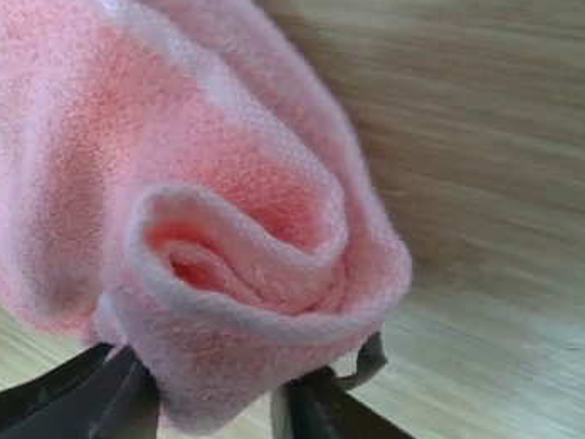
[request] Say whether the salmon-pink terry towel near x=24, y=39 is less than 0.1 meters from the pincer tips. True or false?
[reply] True
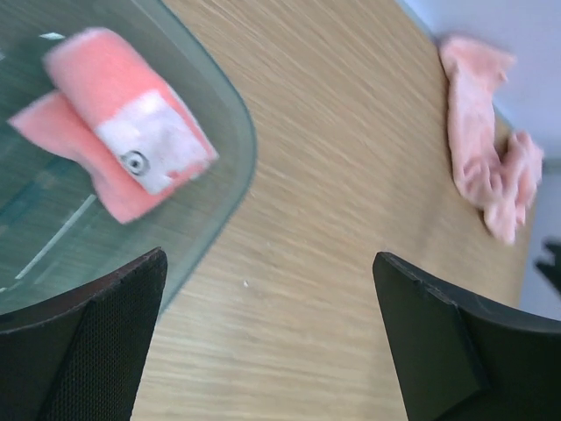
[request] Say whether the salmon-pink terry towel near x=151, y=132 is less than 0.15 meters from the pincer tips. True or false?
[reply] False
